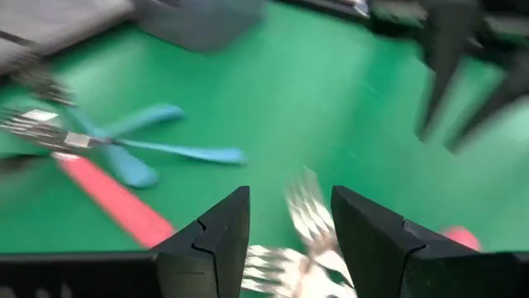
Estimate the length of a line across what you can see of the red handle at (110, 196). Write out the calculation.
True span ≈ 1.8 cm
Opposite edges: (102, 207), (120, 185)
Apparent span = √((120 − 102)² + (207 − 185)²) = 28 px
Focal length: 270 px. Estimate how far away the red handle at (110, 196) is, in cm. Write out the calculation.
Distance = focal length × true span ÷ apparent span = 270 × 1.8 ÷ 28 = 17.4 cm
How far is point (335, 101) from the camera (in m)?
0.307
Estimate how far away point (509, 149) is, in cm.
28.6
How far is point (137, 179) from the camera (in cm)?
20.1
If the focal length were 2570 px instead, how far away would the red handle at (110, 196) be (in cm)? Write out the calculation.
Distance = focal length × true span ÷ apparent span = 2570 × 1.8 ÷ 28 = 165.2 cm
